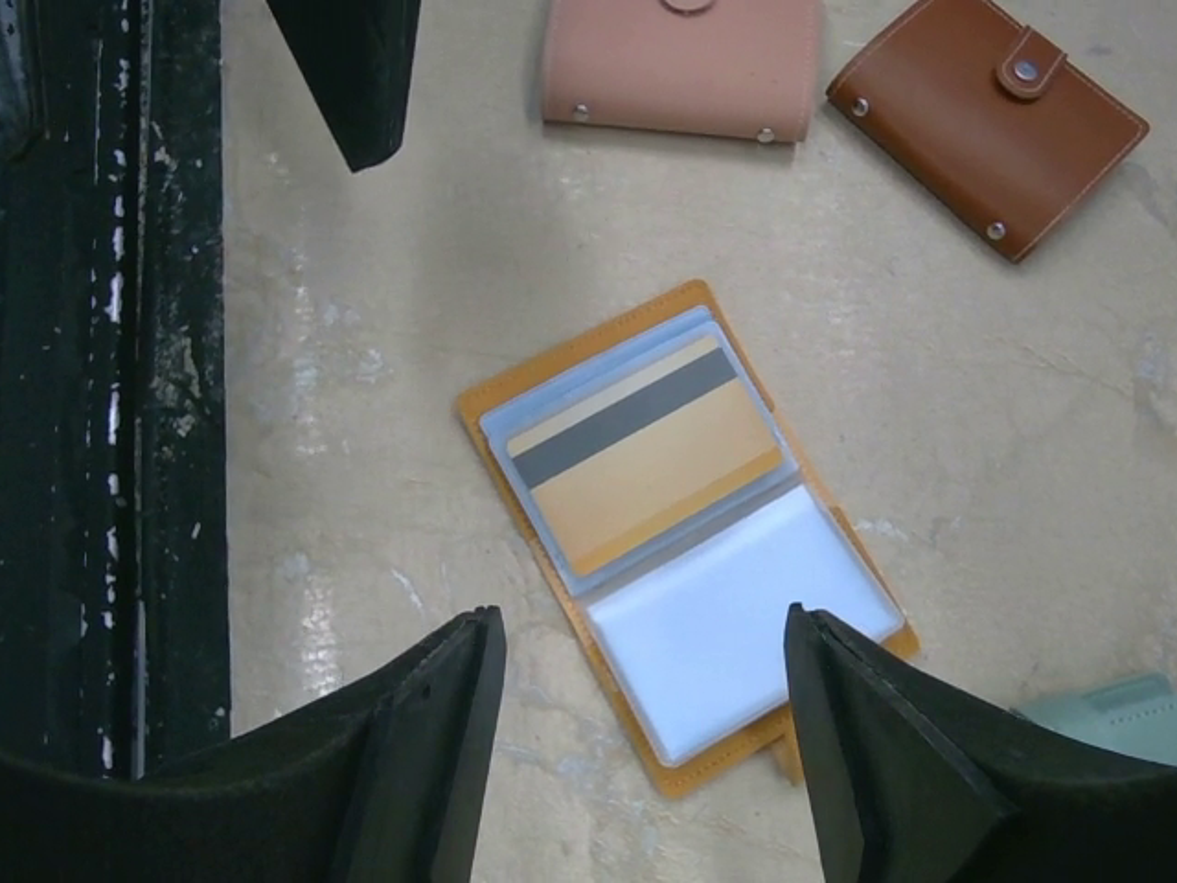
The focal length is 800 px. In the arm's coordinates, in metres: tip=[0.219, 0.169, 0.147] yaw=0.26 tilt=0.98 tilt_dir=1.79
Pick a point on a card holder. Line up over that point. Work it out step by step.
Card holder: at (677, 606)
Where the gripper would land: (616, 648)
Gap right in the image ≈ 0.021 m
Gap up in the image ≈ 0.014 m
Image right, in the arm's axes = (cos(yaw), sin(yaw)) = (cos(0.26), sin(0.26)) = (0.966, 0.257)
Image up, in the arm's axes = (-sin(yaw), cos(yaw)) = (-0.257, 0.966)
Move = gap right × image right + gap up × image up = 0.021 × (0.966, 0.257) + 0.014 × (-0.257, 0.966) = (0.017, 0.019) m
Target = tip + move = (0.219, 0.169) + (0.017, 0.019) = (0.236, 0.188) m
Length of the move = √(0.017² + 0.019²) = 0.025 m
Lined up before the move (within 0.02 m)? 0.025 ≥ 0.02, so no
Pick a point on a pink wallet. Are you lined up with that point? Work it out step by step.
Pink wallet: at (672, 65)
Where the gripper would land: (616, 648)
Gap right in the image ≈ 0.019 m
Gap up in the image ≈ 0.218 m
Image right, in the arm's axes = (cos(yaw), sin(yaw)) = (cos(0.26), sin(0.26)) = (0.966, 0.257)
Image up, in the arm's axes = (-sin(yaw), cos(yaw)) = (-0.257, 0.966)
Move = gap right × image right + gap up × image up = 0.019 × (0.966, 0.257) + 0.218 × (-0.257, 0.966) = (-0.038, 0.215) m
Target = tip + move = (0.219, 0.169) + (-0.038, 0.215) = (0.181, 0.384) m
Length of the move = √((-0.038)² + 0.215²) = 0.218 m
Lined up (within 0.02 m)? 0.218 ≥ 0.02, so no
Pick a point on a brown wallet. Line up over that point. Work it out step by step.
Brown wallet: at (970, 96)
Where the gripper would land: (616, 648)
Gap right in the image ≈ 0.138 m
Gap up in the image ≈ 0.212 m
Image right, in the arm's axes = (cos(yaw), sin(yaw)) = (cos(0.26), sin(0.26)) = (0.966, 0.257)
Image up, in the arm's axes = (-sin(yaw), cos(yaw)) = (-0.257, 0.966)
Move = gap right × image right + gap up × image up = 0.138 × (0.966, 0.257) + 0.212 × (-0.257, 0.966) = (0.079, 0.240) m
Target = tip + move = (0.219, 0.169) + (0.079, 0.240) = (0.298, 0.409) m
Length of the move = √(0.079² + 0.240²) = 0.253 m
Lined up before the move (within 0.02 m)? 0.253 ≥ 0.02, so no
